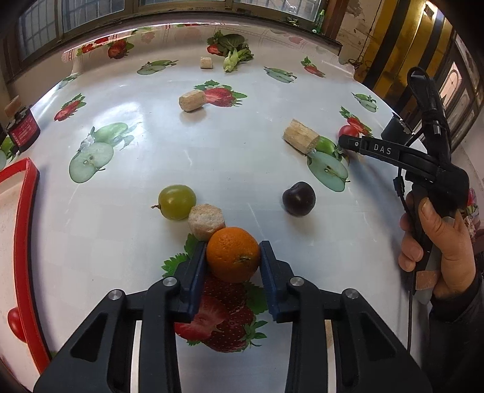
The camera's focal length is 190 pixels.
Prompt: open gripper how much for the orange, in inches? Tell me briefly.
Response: About 1.3 in, judging by the image.

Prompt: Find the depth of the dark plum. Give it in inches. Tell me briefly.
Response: It's 5.5 in away.

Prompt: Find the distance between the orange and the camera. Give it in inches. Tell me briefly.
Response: The depth is 4.0 in.

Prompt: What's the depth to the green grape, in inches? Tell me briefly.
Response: Approximately 4.9 in.

